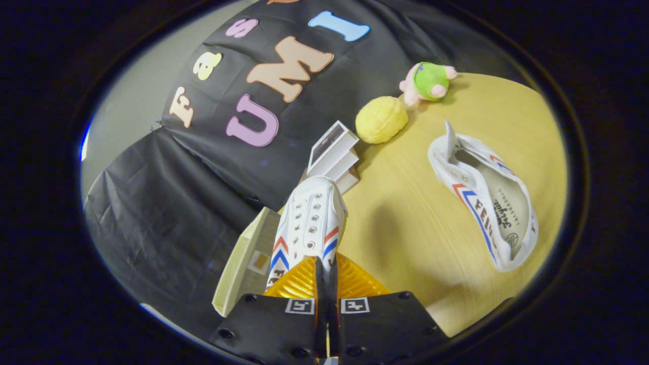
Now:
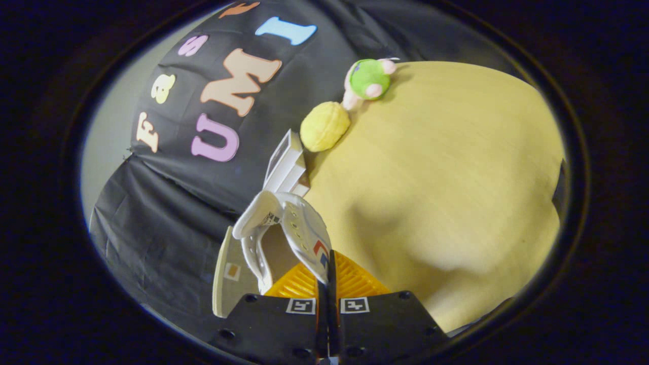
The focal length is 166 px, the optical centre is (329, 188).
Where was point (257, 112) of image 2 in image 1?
[303, 101]
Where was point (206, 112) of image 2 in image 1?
[250, 93]
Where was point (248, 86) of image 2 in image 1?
[298, 74]
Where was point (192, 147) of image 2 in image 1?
[228, 127]
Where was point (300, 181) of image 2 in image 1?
[350, 171]
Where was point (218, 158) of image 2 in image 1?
[253, 142]
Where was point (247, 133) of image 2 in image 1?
[288, 120]
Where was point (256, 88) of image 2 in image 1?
[306, 76]
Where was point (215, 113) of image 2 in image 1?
[259, 95]
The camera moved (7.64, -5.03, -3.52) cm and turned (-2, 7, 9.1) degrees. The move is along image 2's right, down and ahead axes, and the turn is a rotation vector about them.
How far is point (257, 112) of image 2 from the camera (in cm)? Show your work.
Same point in image 1: (303, 101)
Lens distortion: too large to triangulate
Depth by eye ~ 74.8 cm
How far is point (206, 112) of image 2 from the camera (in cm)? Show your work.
Same point in image 1: (250, 93)
Lens distortion: too large to triangulate
Depth by eye ~ 66.5 cm
